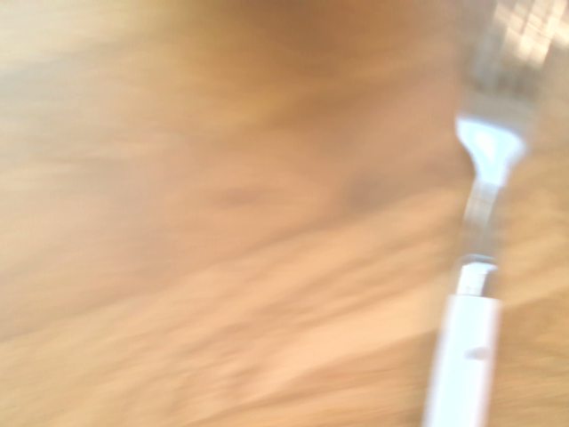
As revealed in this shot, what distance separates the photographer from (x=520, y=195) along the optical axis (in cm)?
19.8

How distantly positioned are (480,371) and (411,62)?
113 millimetres

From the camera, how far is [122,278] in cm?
19.1

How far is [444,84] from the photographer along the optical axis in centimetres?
20.1

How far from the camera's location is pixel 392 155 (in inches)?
7.79

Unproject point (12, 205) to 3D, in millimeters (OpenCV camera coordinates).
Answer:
(-96, -1, 191)

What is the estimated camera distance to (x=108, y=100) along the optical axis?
196 mm

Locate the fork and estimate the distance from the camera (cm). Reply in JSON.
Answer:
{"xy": [467, 338], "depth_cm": 18.8}

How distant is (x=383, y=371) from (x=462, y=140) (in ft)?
0.290

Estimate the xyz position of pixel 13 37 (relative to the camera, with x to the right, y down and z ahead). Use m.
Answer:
(-0.098, -0.062, 0.196)

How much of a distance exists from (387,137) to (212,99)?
0.215 ft

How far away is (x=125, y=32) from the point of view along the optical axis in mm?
198

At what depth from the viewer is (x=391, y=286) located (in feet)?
0.633

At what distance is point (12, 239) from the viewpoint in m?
0.190

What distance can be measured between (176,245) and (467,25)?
0.135m
